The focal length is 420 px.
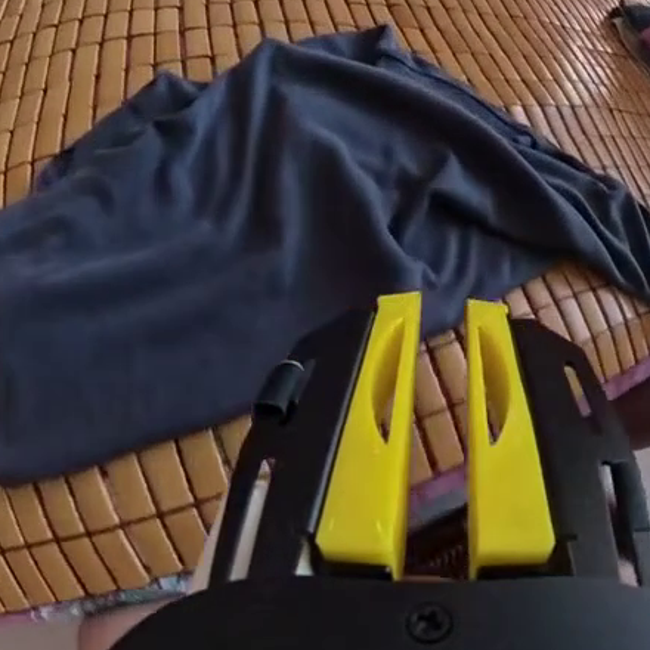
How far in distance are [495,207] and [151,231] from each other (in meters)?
0.301

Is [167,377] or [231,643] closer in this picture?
[231,643]

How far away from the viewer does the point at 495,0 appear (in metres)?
0.481

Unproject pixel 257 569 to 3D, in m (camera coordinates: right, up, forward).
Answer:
(-0.013, -0.040, 0.065)

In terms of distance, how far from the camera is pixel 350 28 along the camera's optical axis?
41.7 centimetres

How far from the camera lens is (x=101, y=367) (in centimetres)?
28.6

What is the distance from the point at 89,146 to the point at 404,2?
1.388 feet

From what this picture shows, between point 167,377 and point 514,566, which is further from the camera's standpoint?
point 167,377

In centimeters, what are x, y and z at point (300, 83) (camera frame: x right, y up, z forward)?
(-3.5, 22.9, 36.6)

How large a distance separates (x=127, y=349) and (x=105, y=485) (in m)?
0.097

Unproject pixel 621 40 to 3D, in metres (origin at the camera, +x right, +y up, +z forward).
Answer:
(0.524, 0.547, 0.527)

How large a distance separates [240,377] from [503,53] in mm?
512

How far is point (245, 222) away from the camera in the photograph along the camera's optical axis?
33.3cm

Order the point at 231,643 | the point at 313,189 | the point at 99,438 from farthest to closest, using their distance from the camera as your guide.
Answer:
the point at 313,189, the point at 99,438, the point at 231,643

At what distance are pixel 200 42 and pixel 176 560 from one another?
0.464 m

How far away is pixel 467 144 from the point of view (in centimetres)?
35.5

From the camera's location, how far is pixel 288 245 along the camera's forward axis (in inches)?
12.95

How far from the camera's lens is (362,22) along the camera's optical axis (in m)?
0.422

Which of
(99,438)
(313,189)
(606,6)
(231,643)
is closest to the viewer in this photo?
(231,643)

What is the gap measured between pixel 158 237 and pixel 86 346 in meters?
0.096

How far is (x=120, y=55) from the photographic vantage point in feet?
1.167

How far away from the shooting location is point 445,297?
1.113 feet

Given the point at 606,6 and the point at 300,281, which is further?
the point at 606,6
